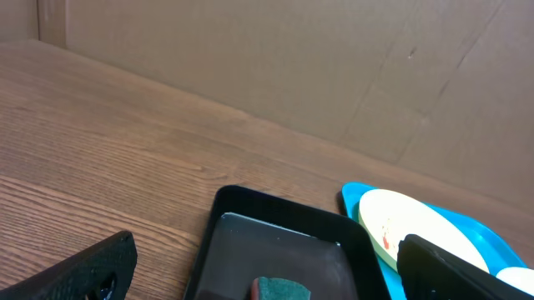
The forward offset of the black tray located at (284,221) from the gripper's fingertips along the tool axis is 0.19 m.
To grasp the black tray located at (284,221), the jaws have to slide right.
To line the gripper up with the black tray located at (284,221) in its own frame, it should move 0.02 m right and 0.16 m down.
